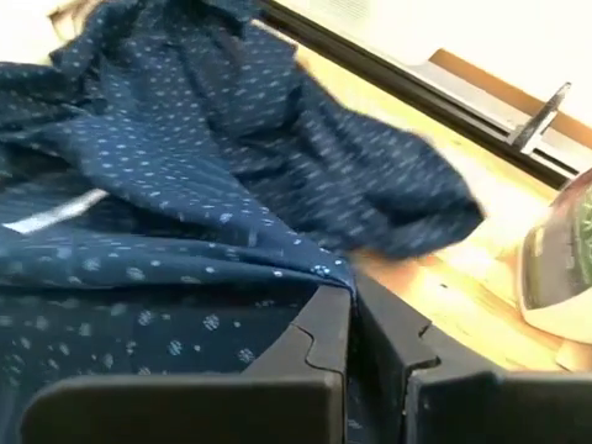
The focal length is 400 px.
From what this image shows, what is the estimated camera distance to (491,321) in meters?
0.304

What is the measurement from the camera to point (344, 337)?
0.070 meters

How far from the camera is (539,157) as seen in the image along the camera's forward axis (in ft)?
1.161

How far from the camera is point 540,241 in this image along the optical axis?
276 millimetres

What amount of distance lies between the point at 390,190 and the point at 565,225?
0.120 m

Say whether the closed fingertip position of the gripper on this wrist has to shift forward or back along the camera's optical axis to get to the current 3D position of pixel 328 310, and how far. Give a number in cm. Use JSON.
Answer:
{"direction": "back", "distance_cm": 2.8}

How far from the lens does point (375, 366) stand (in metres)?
0.077

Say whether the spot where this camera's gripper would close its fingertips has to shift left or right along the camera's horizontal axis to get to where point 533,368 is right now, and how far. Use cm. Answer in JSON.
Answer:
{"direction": "right", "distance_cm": 16.0}

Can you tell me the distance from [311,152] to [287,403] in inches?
12.75

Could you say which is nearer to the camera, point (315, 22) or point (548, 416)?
point (548, 416)

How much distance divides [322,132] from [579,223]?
20.6 centimetres

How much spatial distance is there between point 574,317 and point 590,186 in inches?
3.44

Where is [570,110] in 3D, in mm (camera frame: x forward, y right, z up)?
(397, 283, 115)

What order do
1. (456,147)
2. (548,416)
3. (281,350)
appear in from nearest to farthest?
(548,416), (281,350), (456,147)

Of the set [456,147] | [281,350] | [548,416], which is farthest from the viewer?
[456,147]

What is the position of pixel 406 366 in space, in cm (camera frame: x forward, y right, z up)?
(6.0, 1.7, -2.2)

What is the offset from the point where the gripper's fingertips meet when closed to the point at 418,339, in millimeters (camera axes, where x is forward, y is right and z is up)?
(-41, 5, -1)

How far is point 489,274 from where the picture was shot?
321 mm

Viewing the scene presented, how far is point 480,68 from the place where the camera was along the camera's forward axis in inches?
16.88

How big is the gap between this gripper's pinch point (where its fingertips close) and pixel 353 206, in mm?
211

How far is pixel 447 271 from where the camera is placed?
1.065ft

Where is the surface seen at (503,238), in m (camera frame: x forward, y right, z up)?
(0.334, 0.178, -0.014)

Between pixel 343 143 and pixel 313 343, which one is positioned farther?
pixel 343 143

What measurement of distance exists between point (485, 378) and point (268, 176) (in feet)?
1.038

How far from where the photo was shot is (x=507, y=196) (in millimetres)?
353

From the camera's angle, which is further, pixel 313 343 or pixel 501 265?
pixel 501 265

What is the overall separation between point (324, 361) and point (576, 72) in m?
0.506
